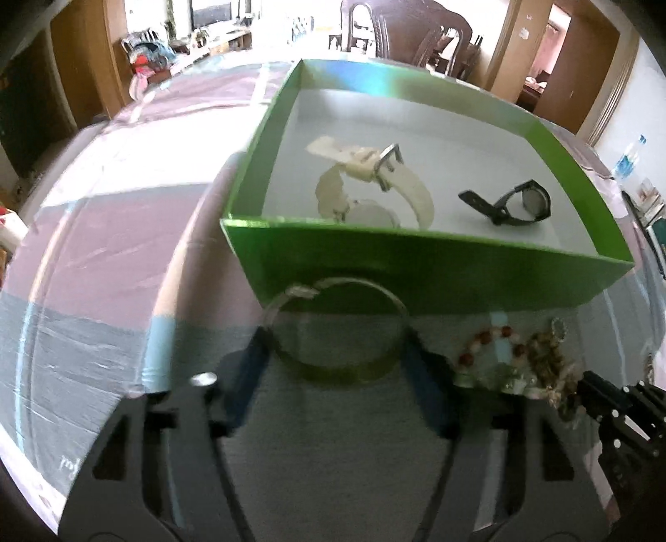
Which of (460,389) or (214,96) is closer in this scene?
(460,389)

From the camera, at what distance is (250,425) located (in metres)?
0.100

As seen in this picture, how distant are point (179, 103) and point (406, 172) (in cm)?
35.8

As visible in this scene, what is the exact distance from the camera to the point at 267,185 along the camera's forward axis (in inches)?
4.80

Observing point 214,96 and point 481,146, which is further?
point 214,96

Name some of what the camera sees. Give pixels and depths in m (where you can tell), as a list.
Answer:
- black watch (516, 204): 0.201 m
- silver bangle (337, 329)
- white watch (375, 184)
- green box (437, 275): 0.096 m
- water bottle (629, 161)

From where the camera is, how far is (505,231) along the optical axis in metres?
0.178

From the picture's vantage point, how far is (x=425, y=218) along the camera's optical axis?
0.378 ft

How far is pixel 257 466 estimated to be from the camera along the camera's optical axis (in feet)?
0.293

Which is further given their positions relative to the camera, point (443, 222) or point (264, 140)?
point (443, 222)

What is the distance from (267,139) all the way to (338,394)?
0.128 meters

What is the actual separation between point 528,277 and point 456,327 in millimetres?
54

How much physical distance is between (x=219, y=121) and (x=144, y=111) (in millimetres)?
183

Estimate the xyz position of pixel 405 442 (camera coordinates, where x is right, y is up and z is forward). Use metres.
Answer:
(0.036, -0.089, 0.102)

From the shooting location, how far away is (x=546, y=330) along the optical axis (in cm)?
13.8

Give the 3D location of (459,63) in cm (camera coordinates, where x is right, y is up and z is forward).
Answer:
(115.7, 184.1, 158.9)

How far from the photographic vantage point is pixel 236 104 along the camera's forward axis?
26.0cm

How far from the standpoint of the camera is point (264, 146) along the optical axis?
109mm
